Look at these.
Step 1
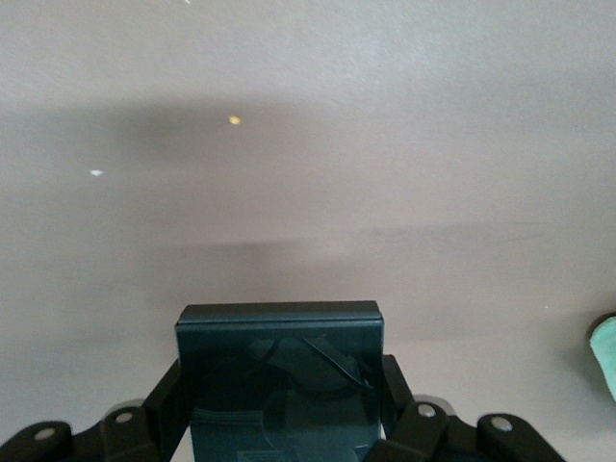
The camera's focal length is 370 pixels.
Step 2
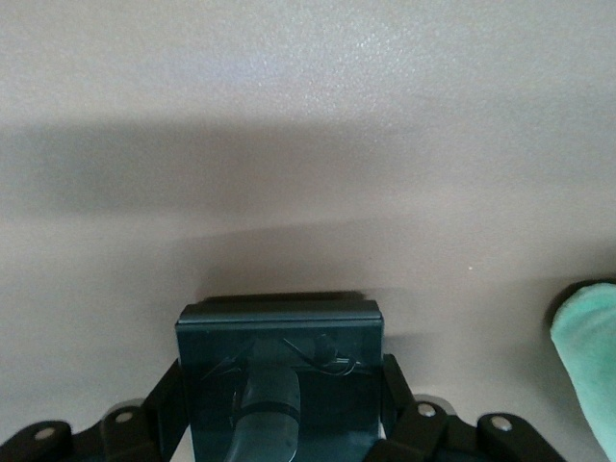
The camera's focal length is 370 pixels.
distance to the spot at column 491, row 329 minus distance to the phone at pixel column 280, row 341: 3.0 cm
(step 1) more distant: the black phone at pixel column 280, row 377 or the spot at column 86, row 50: the spot at column 86, row 50
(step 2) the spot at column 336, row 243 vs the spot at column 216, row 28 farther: the spot at column 336, row 243
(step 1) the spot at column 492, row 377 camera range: 28.1 cm
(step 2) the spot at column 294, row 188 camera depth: 13.0 cm
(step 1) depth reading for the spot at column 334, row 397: 13.0 cm
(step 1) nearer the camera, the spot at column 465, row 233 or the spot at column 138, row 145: the spot at column 138, row 145
